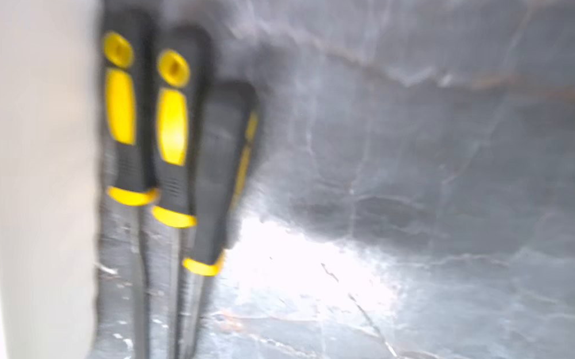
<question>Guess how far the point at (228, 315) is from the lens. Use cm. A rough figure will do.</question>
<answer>~15 cm</answer>
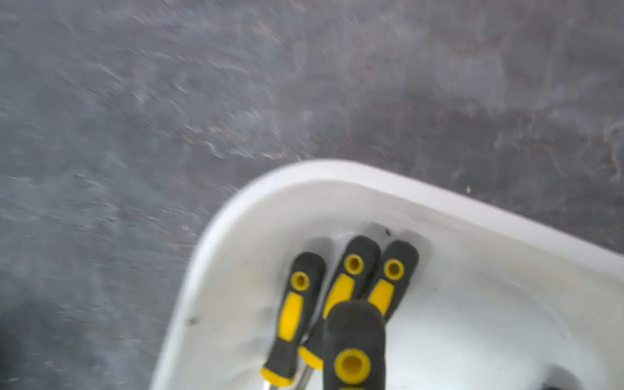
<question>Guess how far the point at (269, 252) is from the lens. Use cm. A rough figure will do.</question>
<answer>~13 cm</answer>
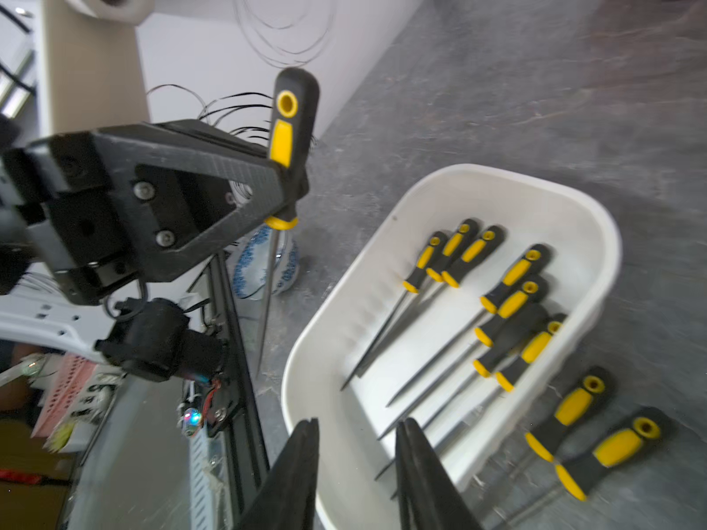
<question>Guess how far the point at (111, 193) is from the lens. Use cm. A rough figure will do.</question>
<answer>~13 cm</answer>
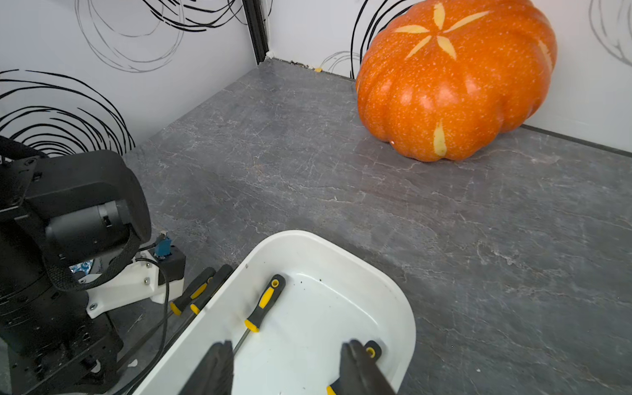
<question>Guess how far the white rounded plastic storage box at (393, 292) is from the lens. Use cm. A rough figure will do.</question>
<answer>~25 cm</answer>
